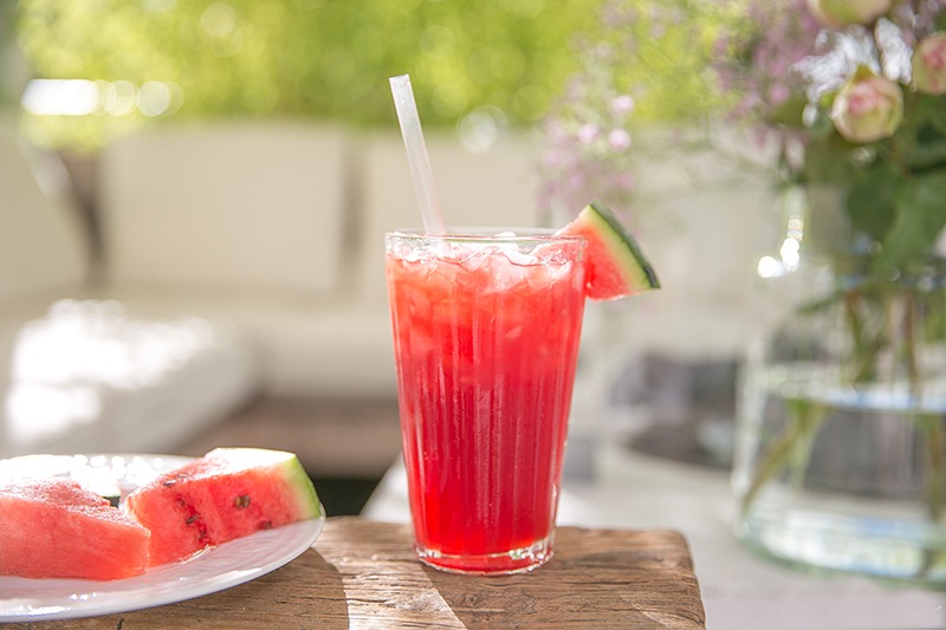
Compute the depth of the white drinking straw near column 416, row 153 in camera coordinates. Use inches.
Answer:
Around 30.6 in
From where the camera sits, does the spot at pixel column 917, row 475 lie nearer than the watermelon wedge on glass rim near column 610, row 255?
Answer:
Nope
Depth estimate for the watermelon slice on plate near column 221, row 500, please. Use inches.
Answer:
Around 29.6 in
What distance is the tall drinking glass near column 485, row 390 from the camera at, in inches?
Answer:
Around 29.2 in
